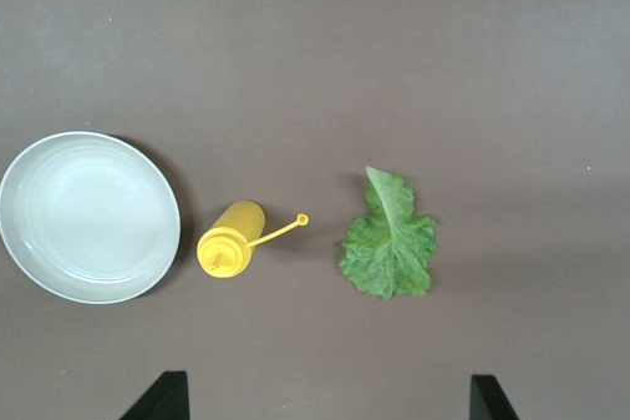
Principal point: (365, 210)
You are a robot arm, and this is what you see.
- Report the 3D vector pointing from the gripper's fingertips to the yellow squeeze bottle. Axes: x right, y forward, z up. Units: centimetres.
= -11.1, 25.7, 2.6
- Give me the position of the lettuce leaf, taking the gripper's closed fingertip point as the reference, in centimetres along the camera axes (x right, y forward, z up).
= 3.8, 39.8, 1.9
